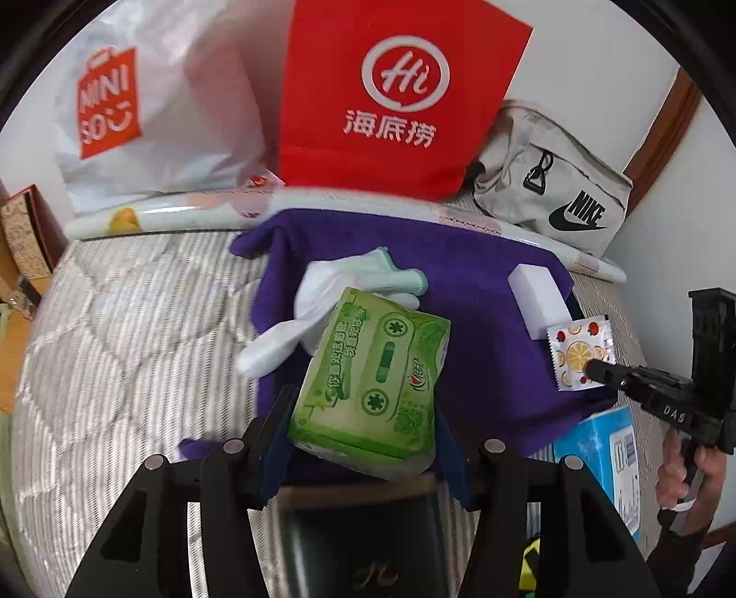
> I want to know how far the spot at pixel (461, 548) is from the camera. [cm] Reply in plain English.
Roughly 14.8 cm.
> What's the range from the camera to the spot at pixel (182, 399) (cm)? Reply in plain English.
It's roughly 16.4 cm from the lens.
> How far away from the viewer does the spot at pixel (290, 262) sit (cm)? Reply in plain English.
I'd estimate 21.5 cm.
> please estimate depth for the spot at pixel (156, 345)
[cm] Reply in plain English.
Roughly 17.7 cm.
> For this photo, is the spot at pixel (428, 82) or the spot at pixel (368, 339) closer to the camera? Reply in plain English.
Should be the spot at pixel (368, 339).
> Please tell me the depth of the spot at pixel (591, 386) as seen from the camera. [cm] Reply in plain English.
19.0 cm.
